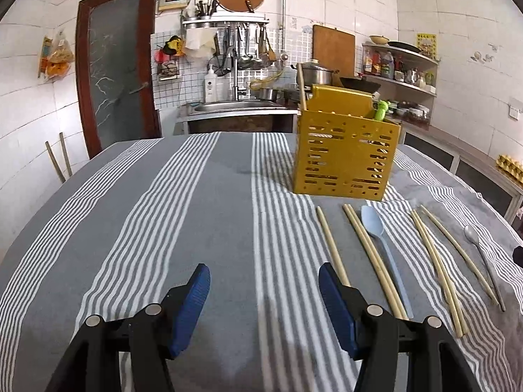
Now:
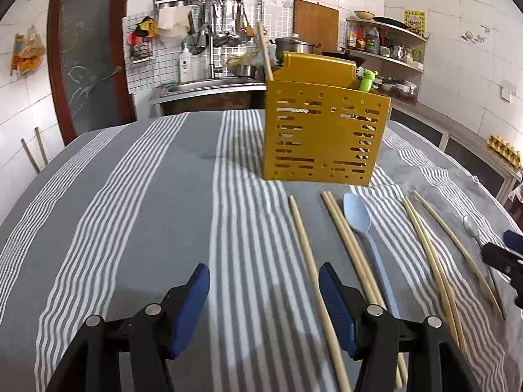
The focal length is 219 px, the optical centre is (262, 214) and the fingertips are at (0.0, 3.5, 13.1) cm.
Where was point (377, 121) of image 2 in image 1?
[389, 145]
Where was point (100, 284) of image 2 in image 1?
[152, 270]
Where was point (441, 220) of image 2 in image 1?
[444, 229]
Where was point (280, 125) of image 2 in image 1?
[309, 147]
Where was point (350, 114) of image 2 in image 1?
[367, 140]
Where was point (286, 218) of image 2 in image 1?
[315, 223]
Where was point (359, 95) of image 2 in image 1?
[375, 124]
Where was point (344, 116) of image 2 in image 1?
[362, 141]
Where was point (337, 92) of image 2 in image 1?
[357, 121]
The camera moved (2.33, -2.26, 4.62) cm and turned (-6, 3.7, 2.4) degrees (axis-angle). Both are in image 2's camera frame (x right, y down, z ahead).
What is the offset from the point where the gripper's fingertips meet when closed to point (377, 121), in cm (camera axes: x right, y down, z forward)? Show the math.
Match in image 1: (389, 145)
Lens distortion: too large to triangulate
Depth ≈ 22.1 cm
Right of the camera ≈ 13.9 cm
Down from the camera ≈ -11.2 cm
From the fingertips = (right, down, depth) − fingertips = (13.9, -11.2, 22.1) − (0.0, 3.5, 13.1) = (13.9, -14.7, 9.0) cm
Between the fingers? no
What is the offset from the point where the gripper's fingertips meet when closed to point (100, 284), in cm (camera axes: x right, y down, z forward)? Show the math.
Match in image 1: (152, 270)
Lens distortion: too large to triangulate
Depth ≈ 14.9 cm
Right of the camera ≈ -14.6 cm
Down from the camera ≈ 6.4 cm
From the fingertips = (right, down, depth) − fingertips = (-14.6, 6.4, 14.9) − (0.0, 3.5, 13.1) = (-14.6, 2.9, 1.8) cm
Between the fingers? no
